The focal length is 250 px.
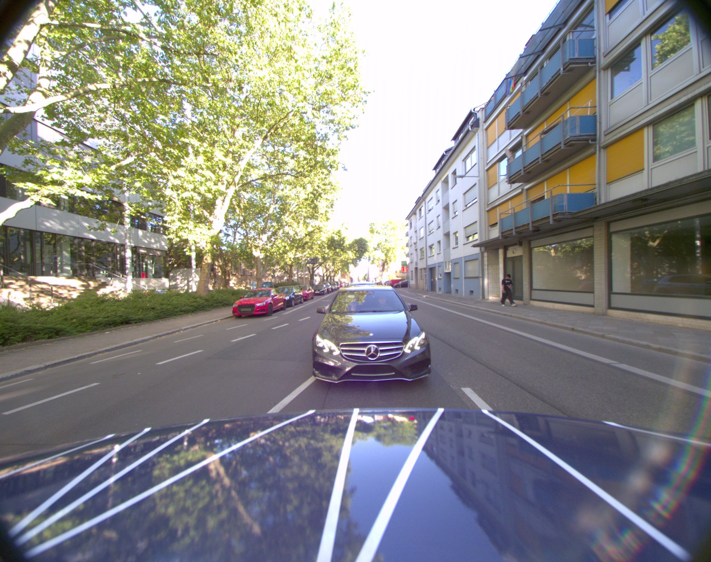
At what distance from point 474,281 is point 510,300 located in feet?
20.7

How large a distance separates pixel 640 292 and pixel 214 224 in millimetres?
23547

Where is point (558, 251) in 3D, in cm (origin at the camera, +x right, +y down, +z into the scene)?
(1032, -164, 1275)

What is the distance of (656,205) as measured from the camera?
7202 millimetres

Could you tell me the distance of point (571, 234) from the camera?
10.3 metres

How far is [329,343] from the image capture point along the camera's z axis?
11.9 feet

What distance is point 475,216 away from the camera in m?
18.5

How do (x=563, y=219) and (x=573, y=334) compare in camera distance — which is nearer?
(x=573, y=334)

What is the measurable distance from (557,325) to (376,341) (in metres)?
8.18

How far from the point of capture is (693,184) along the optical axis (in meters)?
5.76

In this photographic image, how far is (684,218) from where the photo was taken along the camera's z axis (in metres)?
6.74

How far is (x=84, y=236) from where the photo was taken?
1955 cm

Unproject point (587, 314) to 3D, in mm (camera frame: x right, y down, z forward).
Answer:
(8898, 1192, 9635)

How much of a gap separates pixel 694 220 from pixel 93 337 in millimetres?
17732

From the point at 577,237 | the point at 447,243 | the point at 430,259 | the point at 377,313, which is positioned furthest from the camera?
the point at 430,259

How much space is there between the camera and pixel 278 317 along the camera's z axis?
41.4 ft

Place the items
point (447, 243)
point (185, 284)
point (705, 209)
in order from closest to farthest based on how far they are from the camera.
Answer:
point (705, 209), point (447, 243), point (185, 284)

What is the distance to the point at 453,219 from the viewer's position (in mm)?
22974

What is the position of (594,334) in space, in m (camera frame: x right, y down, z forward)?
(6.78, 1.46, 7.14)

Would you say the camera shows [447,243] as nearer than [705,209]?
No

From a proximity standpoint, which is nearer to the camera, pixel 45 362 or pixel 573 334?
pixel 45 362

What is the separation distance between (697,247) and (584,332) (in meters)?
12.3

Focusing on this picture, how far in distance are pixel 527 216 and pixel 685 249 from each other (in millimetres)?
9606
